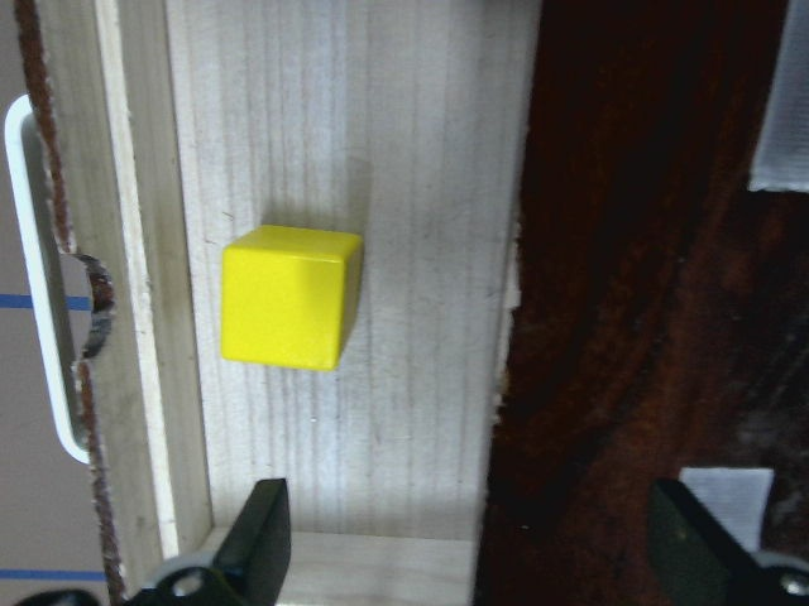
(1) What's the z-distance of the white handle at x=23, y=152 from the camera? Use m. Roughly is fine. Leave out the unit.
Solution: 0.23
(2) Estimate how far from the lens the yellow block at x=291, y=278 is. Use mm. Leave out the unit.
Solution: 227
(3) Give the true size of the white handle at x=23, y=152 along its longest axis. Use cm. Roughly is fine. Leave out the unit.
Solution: 16
